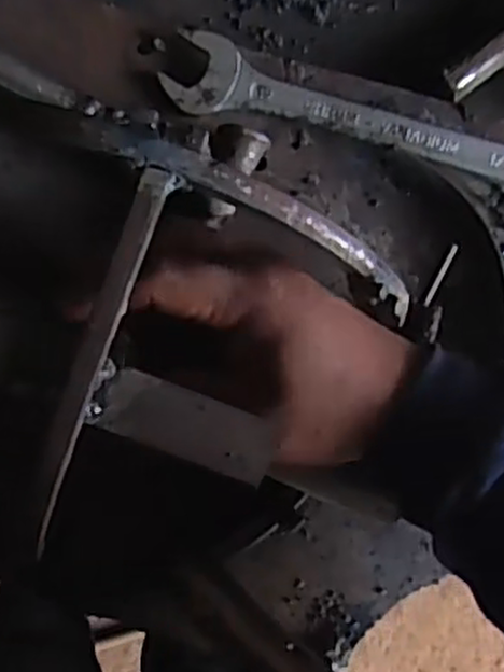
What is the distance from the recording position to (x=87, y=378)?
27.8cm

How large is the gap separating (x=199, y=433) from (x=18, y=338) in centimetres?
7.4

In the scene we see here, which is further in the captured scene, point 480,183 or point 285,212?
point 480,183

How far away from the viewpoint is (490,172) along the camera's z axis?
404mm

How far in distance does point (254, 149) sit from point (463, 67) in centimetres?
12.2

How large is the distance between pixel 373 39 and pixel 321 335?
21.1cm

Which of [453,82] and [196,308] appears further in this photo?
[453,82]

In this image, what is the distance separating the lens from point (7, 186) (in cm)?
38.8

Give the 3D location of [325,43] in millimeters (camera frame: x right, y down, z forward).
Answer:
(38, -152, 435)

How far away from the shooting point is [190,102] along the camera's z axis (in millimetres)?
396

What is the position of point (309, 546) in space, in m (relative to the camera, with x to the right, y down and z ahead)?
(0.028, 0.102, 0.392)

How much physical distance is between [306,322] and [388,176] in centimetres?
14.4

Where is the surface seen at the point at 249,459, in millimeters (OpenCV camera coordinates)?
(-1, 46, 298)

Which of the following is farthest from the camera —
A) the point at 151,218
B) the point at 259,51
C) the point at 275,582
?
the point at 259,51

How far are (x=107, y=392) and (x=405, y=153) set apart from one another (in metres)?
0.200

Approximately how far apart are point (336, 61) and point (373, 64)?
0.75 inches

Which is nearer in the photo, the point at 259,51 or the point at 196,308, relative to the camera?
the point at 196,308

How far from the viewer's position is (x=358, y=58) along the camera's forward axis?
435 millimetres

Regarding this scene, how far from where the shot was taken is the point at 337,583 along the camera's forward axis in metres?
0.392

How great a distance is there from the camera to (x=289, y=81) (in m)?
0.409

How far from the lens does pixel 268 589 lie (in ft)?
1.269

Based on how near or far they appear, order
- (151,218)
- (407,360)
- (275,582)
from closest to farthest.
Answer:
(151,218), (407,360), (275,582)

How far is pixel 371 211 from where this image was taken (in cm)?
41.2
